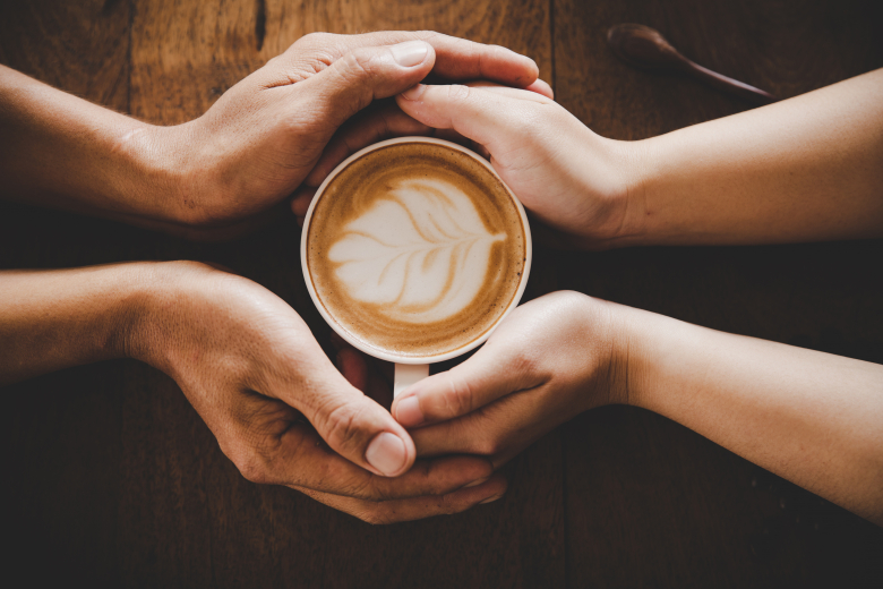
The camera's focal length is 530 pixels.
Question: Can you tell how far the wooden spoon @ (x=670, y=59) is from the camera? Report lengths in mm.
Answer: It's roughly 268 mm from the lens.

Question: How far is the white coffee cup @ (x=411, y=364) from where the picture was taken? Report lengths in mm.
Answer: That's 214 mm.

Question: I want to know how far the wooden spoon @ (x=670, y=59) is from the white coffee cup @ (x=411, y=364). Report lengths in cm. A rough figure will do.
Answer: 20 cm or so.

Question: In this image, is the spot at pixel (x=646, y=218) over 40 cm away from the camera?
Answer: no

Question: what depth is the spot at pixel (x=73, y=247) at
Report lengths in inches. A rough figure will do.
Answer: Approximately 11 in.

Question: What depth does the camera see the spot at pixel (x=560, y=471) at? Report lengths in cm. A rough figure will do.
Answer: Depth: 26 cm.

